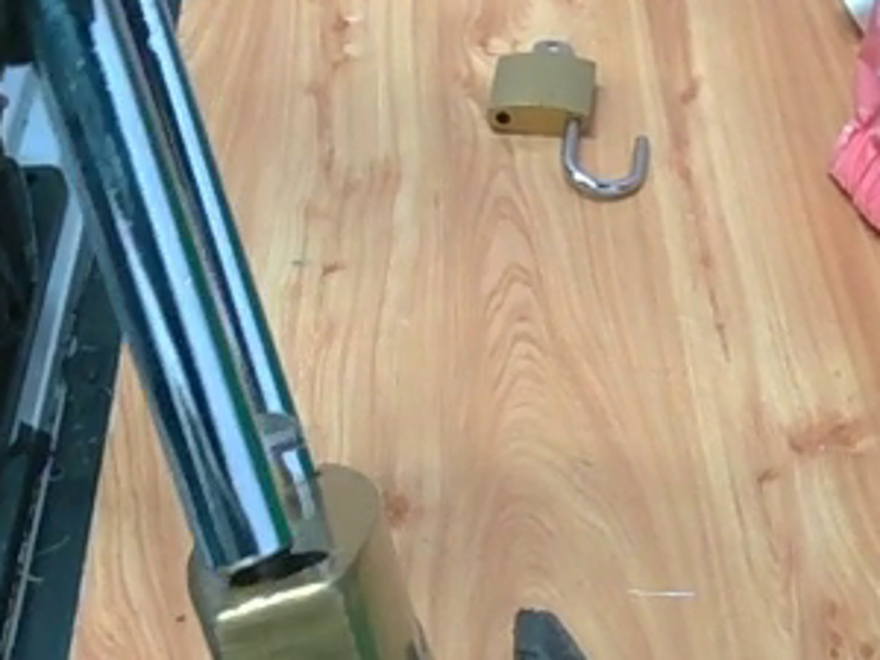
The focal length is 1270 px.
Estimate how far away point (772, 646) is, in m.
0.436
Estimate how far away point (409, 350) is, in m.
0.522
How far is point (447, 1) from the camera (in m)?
0.661
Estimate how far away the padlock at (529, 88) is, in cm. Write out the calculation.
Actual size: about 4.7 cm
Edges: (494, 88), (594, 88)
Apparent size = 594 - 494 = 100 px
Depth = focal length * actual size / apparent size = 1270 * 4.7 / 100 = 59.7 cm
